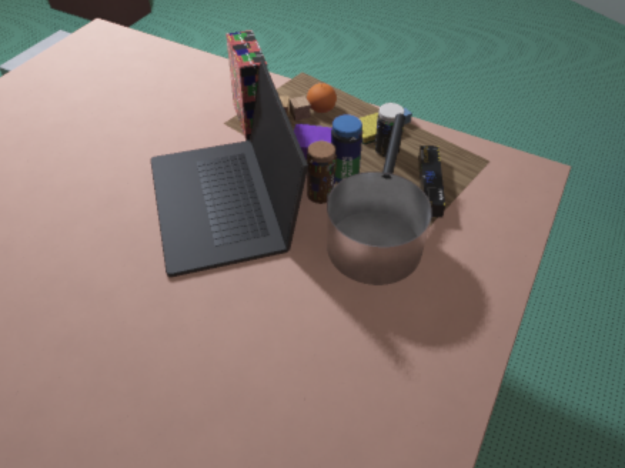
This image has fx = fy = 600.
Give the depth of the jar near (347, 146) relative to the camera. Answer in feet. Around 4.1 feet
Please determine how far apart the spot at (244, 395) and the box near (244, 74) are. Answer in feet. Around 2.2 feet
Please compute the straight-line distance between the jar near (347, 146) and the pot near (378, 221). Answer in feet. Around 0.6 feet
